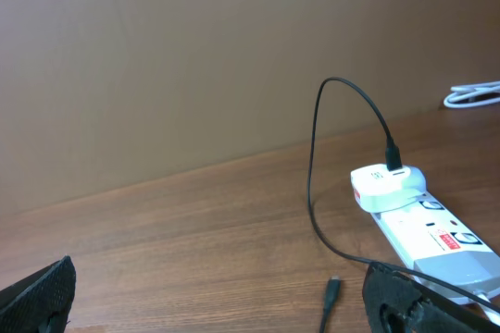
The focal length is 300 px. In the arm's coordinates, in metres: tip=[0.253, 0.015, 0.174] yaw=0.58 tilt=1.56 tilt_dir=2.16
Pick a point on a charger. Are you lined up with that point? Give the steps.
Charger: at (383, 190)
Going straight down, the gripper lands: below the picture
Error right in the picture ≈ 0.136 m
Error up in the picture ≈ 0.205 m
Picture right, in the arm's axes = (cos(yaw), sin(yaw)) = (cos(0.58), sin(0.58)) = (0.836, 0.548)
Picture up, in the arm's axes = (-sin(yaw), cos(yaw)) = (-0.548, 0.836)
Move = error right · picture right + error up · picture up = 0.136 · (0.836, 0.548) + 0.205 · (-0.548, 0.836) = (0.001, 0.246) m
New position = tip + move = (0.253, 0.015) + (0.001, 0.246) = (0.254, 0.261) m
Length of the move = √(0.001² + 0.246²) = 0.246 m
Lined up (within 0.02 m)? 0.246 ≥ 0.02, so no
